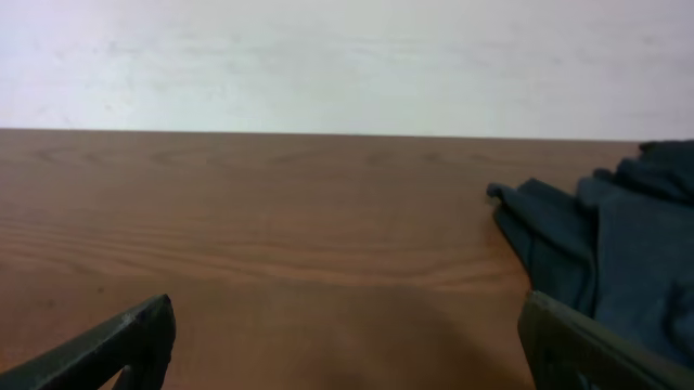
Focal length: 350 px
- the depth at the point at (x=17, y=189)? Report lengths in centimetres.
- 46.9 cm
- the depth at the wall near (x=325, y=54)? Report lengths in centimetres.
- 54.7 cm
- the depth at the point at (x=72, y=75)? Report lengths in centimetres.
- 59.4 cm
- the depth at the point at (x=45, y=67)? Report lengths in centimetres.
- 59.2 cm
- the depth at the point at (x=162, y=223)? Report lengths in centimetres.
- 40.2 cm
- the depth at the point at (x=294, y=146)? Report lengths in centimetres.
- 57.8 cm
